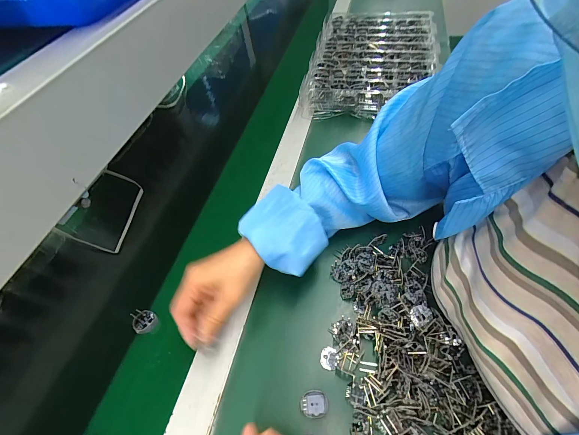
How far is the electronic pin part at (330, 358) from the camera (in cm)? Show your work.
Endpoints: (329, 346), (329, 371)
Real size: about 3.0 cm
Size in the image = 371 - 346 = 25 px
Focal length: about 280 px
Depth = focal length * real size / size in the image = 280 * 3.0 / 25 = 33.6 cm
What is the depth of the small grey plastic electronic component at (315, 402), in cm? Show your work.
Endpoints: (314, 390), (314, 418)
Real size: about 3.1 cm
Size in the image = 418 - 390 = 28 px
Depth = focal length * real size / size in the image = 280 * 3.1 / 28 = 31.0 cm
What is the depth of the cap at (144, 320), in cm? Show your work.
Endpoints: (131, 322), (158, 322)
Real size: about 3.6 cm
Size in the image = 158 - 131 = 27 px
Depth = focal length * real size / size in the image = 280 * 3.6 / 27 = 37.3 cm
